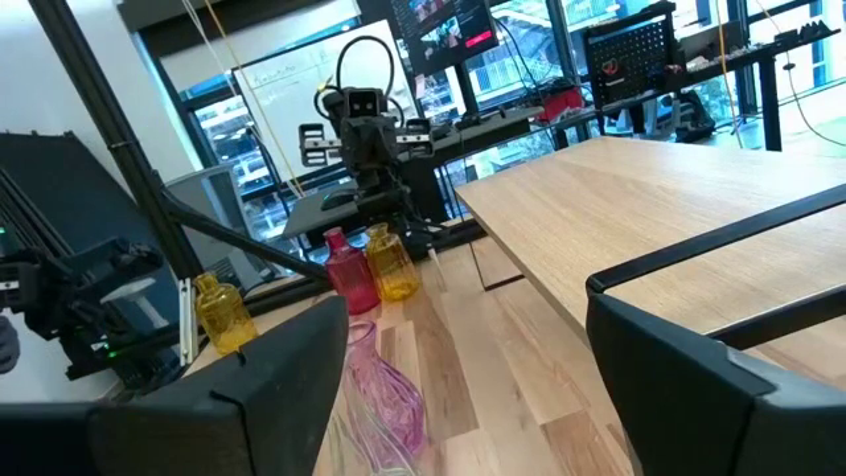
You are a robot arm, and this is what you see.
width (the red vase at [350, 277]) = 2.3 inches.
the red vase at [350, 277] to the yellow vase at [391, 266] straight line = 2.6 inches.
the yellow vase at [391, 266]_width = 2.3 inches.
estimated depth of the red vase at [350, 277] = 25.3 inches.
